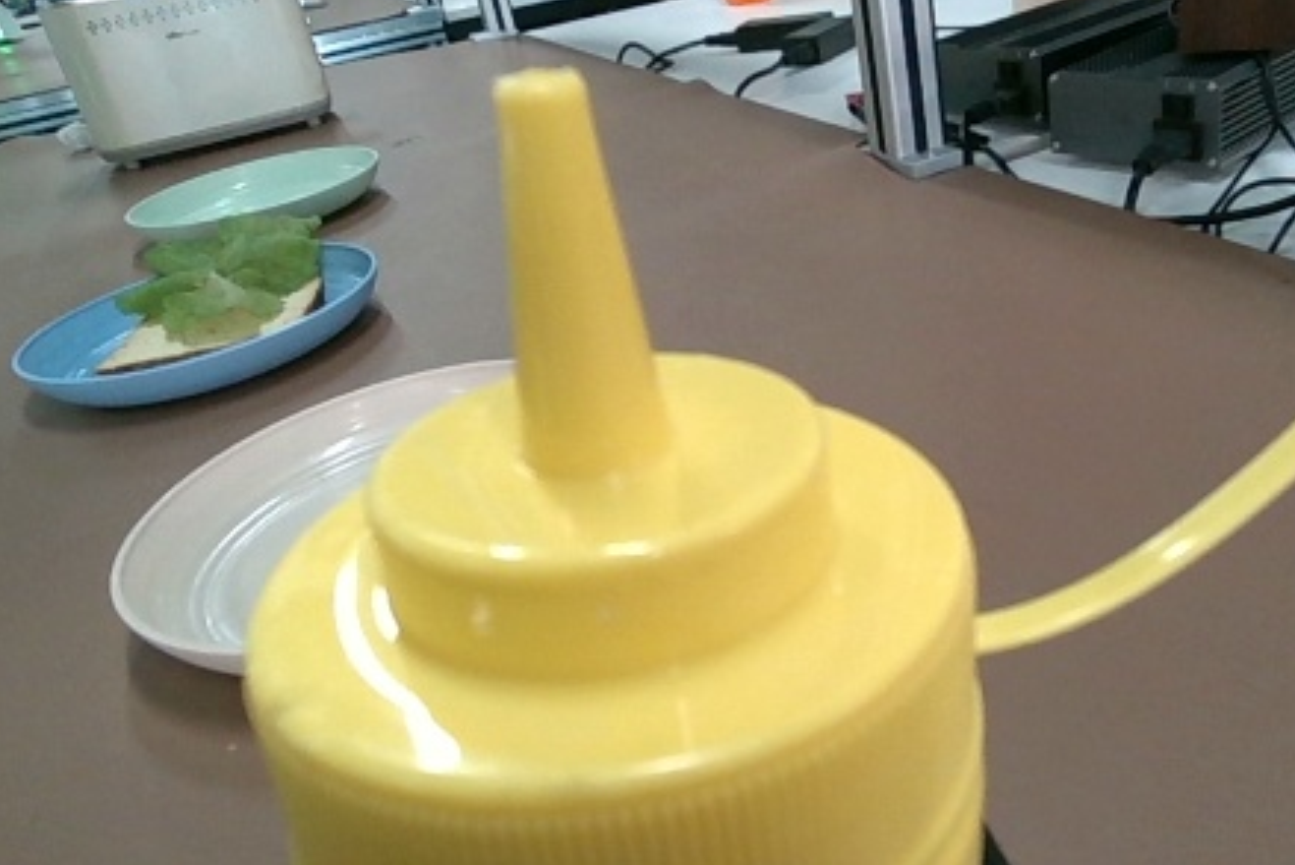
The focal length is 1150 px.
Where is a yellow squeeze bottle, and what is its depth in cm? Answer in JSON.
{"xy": [618, 698], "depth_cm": 7.7}
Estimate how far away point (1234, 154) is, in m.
0.67
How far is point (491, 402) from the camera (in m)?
0.10
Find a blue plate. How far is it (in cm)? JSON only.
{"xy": [60, 352], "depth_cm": 63.6}
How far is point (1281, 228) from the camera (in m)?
0.58
